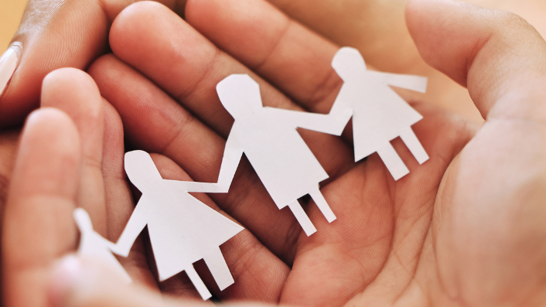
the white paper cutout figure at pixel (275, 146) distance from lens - 14.7 cm
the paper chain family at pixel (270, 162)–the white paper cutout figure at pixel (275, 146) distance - 0.4 cm
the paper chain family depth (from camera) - 14.5 cm
